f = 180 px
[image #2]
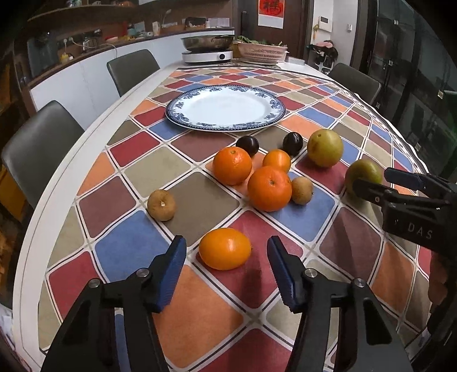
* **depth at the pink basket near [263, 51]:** 55.5 centimeters
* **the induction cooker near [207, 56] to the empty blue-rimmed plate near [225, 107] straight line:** 53.0 centimeters
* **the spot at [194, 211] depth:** 16.3 centimeters
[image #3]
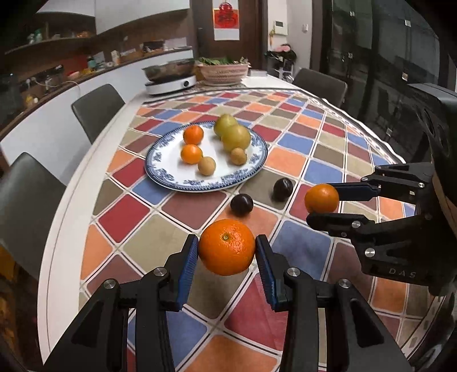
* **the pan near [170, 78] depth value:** 62.1 centimeters
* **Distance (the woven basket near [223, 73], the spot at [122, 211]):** 68.8 centimeters
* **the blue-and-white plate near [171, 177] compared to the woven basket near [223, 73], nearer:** the blue-and-white plate
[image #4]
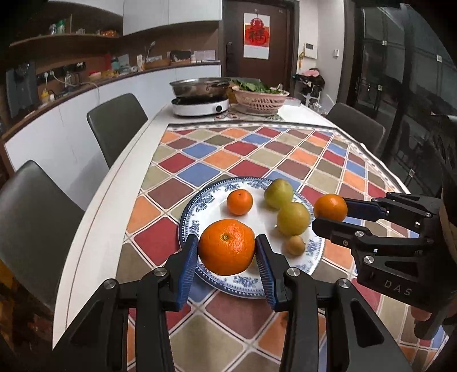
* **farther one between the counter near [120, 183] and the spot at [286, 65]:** the spot at [286, 65]
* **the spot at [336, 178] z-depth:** 36.2 centimeters
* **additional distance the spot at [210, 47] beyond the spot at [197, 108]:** 83.4 centimeters
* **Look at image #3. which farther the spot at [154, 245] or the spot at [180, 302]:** the spot at [154, 245]
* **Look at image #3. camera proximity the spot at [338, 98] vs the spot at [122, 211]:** the spot at [122, 211]
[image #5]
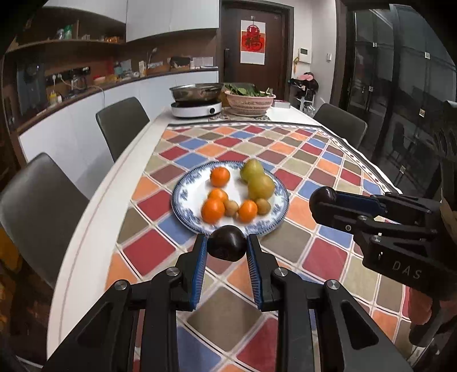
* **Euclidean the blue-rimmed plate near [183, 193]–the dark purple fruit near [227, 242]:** 23.4 centimeters
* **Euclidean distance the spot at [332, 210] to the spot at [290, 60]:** 244.6 centimeters
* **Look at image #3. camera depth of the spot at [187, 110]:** 47.7 centimeters
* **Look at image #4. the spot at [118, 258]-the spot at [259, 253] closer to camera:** the spot at [259, 253]
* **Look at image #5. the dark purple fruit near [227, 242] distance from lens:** 11.2 centimeters
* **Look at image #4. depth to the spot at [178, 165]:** 38.8 centimeters
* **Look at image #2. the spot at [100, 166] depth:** 20.8 centimeters
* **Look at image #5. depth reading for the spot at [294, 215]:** 29.8 centimeters
